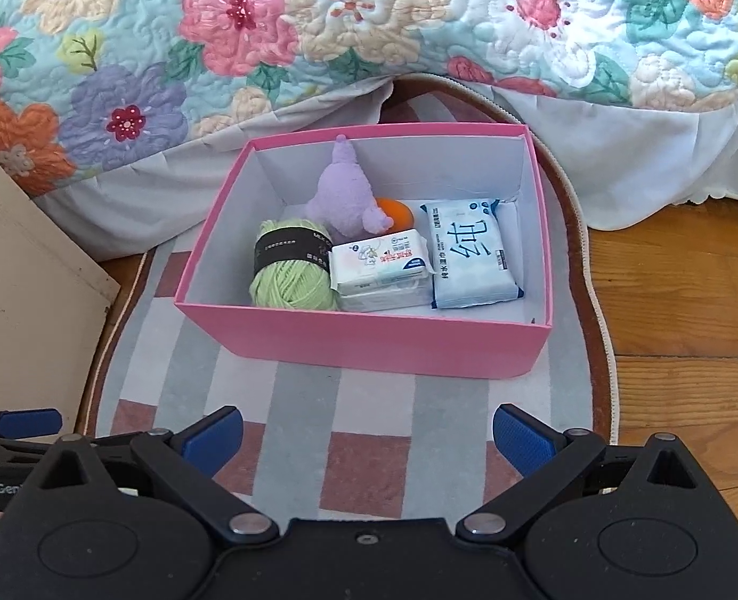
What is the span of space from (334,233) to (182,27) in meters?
0.304

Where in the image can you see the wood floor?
[700, 291]

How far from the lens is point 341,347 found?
0.307 meters

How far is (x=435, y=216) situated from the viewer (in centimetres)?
38.5

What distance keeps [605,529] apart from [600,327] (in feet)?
1.098

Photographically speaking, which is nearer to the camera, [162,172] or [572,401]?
[572,401]

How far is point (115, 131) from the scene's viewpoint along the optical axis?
0.369m

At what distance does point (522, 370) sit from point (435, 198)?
21.8 cm

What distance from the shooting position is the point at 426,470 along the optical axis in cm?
29.8

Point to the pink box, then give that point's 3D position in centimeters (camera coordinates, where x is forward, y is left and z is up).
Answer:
(370, 342), at (28.8, -0.1, -3.1)

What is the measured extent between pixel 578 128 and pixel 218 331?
37.9 cm

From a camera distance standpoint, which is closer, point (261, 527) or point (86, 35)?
point (261, 527)

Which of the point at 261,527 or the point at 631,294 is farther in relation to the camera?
the point at 631,294

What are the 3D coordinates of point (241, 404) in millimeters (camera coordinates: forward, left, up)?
(357, 122, -99)

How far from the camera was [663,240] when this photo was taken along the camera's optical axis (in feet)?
1.200

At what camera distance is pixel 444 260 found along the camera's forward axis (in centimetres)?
36.3

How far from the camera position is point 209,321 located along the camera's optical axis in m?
0.309

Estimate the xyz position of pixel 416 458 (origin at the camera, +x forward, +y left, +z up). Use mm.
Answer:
(304, -39, -129)

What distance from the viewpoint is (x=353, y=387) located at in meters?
0.346
